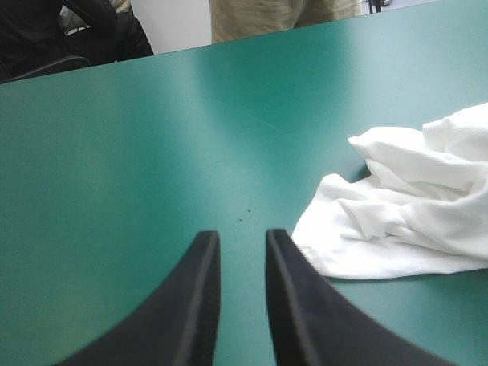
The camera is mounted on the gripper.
Operator: What's the straight-line gap from fingertip to the T-shirt near <403, 198>? (in metres) A rough figure will do.
Robot: around 0.27 meters
